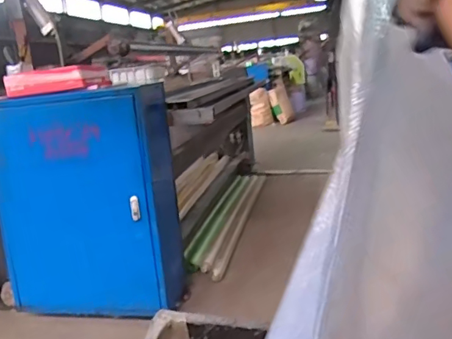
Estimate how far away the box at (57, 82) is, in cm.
180.1
